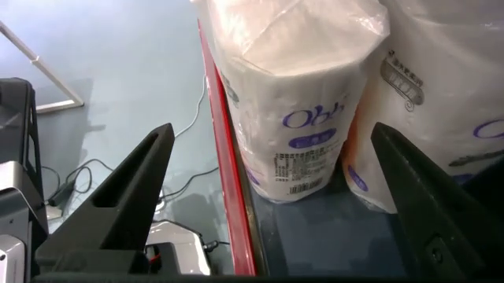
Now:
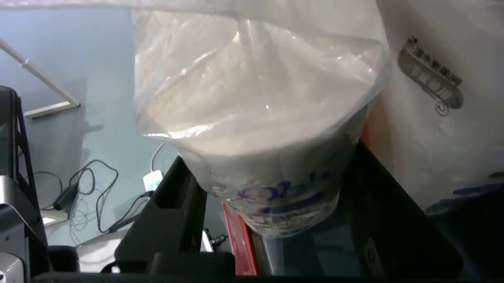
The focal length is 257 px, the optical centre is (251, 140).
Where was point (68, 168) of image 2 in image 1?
[68, 165]
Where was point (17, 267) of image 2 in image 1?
[19, 249]
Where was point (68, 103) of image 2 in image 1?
[72, 102]
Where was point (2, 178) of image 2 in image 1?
[13, 163]
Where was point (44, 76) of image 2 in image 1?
[52, 74]
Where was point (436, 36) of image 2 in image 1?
[406, 49]
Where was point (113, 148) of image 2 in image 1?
[112, 148]
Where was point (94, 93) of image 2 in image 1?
[99, 94]
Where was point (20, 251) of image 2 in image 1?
[23, 235]
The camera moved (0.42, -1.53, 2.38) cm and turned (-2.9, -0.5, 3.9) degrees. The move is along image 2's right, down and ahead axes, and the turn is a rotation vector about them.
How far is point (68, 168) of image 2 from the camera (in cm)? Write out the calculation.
Same point in image 1: (68, 165)
Lens distortion: small
Corrected for the turn = (68, 165) rotated by (2.9, 0.5, -3.9) degrees = (74, 164)
Disparity in x = 74 - 68 = 6 px, too small to triangulate
Depth by eye ~ 127.7 cm
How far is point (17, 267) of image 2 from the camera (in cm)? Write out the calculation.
Same point in image 1: (19, 249)
Lens distortion: small
Corrected for the turn = (19, 249) rotated by (2.9, 0.5, -3.9) degrees = (35, 248)
Disparity in y = 248 - 267 = -19 px
Pixels from centre = 248 - 140 = 108 px
Depth = (focal length * move down - pixels from centre * move ahead) / disparity = (257 * (-1.53) - 108 * 2.38) / (-19) = (-393.21 - 257.04) / (-19) = -650.25 / (-19) = 34.2 cm
